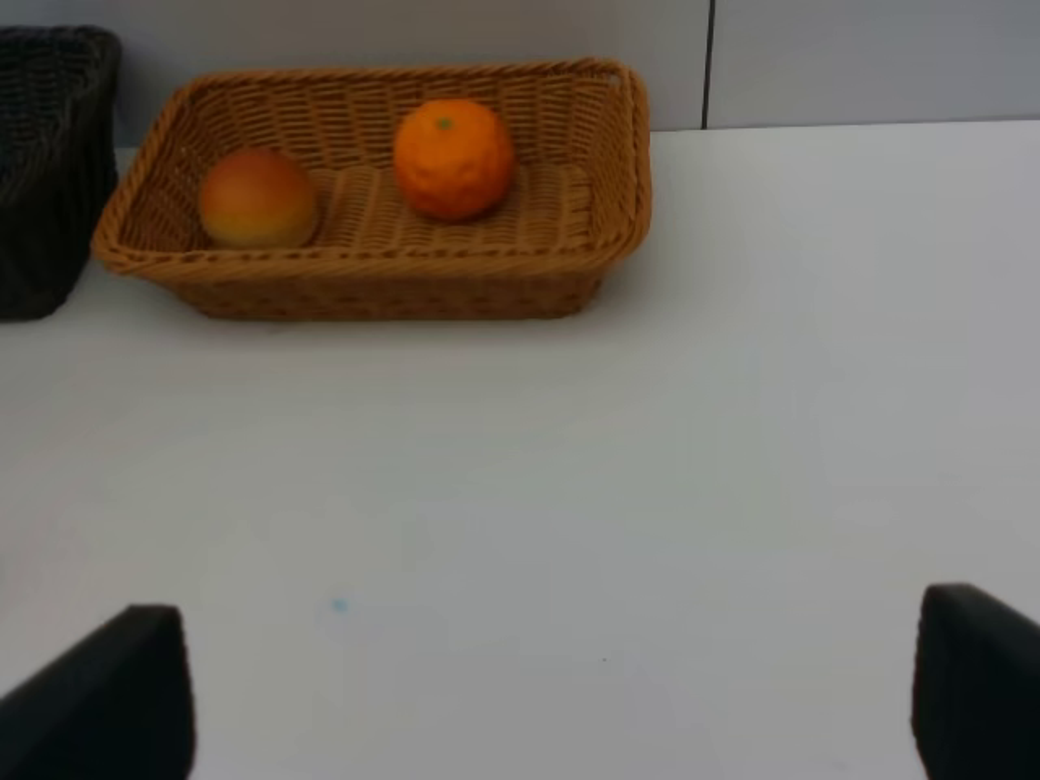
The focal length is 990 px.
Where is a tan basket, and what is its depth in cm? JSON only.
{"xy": [376, 285], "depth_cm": 51.8}
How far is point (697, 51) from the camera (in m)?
0.616
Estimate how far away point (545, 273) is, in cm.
48.8
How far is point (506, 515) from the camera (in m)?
0.463
